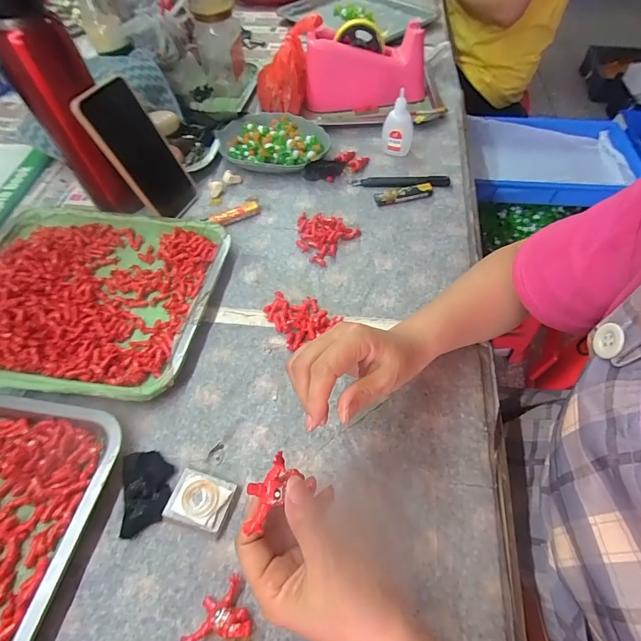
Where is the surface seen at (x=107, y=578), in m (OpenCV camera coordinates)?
(-0.166, 0.201, 0.304)

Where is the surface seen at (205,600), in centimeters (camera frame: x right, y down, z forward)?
(-8.5, 20.9, 28.8)

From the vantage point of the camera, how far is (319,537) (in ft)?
0.75

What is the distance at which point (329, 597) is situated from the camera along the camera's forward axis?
22.0 cm

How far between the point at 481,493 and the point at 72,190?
65.4 centimetres

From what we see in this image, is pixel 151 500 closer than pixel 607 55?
Yes

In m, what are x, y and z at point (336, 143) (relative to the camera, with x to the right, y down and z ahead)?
(0.027, -0.278, 0.585)

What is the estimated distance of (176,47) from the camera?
58.8 centimetres

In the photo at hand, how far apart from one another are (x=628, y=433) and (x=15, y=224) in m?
0.67

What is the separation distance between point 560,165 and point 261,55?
0.69 metres

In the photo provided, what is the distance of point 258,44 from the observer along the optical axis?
78.9cm

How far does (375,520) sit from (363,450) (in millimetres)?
56

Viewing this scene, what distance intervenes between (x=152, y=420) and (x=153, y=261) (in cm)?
20.7

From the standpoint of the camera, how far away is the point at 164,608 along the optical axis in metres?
0.29

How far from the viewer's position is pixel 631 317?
0.23 m

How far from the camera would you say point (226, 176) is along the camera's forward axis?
1.793ft

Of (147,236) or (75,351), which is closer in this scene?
(75,351)

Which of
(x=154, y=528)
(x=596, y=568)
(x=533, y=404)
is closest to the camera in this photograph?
(x=596, y=568)

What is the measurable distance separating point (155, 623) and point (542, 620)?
1.036 ft

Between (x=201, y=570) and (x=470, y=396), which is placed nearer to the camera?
(x=201, y=570)

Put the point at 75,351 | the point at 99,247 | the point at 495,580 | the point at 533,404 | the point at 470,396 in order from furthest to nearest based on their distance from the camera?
the point at 99,247, the point at 533,404, the point at 75,351, the point at 470,396, the point at 495,580

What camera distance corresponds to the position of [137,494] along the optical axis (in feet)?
1.07

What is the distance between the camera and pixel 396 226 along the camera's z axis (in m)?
0.49
